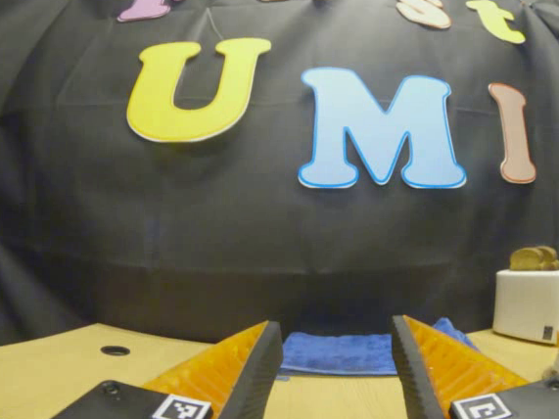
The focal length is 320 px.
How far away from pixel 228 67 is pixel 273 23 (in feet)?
0.689

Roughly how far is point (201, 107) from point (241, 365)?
69.3cm

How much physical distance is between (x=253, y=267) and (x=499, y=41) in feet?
3.580

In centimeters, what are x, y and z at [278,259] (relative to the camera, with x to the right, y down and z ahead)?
(-0.4, 11.6, 62.5)

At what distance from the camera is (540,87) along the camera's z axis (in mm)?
664

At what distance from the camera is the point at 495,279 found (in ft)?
1.932

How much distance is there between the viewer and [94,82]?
722 millimetres

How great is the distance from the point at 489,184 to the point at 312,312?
1.762ft

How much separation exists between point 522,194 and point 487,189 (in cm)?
12.1

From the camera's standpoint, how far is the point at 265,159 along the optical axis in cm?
65.9

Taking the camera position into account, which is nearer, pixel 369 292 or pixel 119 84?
pixel 369 292

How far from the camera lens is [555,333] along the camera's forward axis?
1.159 feet

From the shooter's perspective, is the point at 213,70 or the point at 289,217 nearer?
the point at 289,217

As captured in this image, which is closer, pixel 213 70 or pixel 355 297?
pixel 355 297

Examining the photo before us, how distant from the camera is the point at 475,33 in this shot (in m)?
0.708

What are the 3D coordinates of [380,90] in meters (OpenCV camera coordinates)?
(0.237, -0.328, 0.676)

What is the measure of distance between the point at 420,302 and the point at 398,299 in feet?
0.171

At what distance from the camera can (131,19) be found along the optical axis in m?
0.748

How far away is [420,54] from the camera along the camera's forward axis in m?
0.695

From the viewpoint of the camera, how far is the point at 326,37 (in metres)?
0.714

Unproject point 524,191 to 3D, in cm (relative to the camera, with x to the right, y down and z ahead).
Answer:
(62.0, -4.3, 61.8)
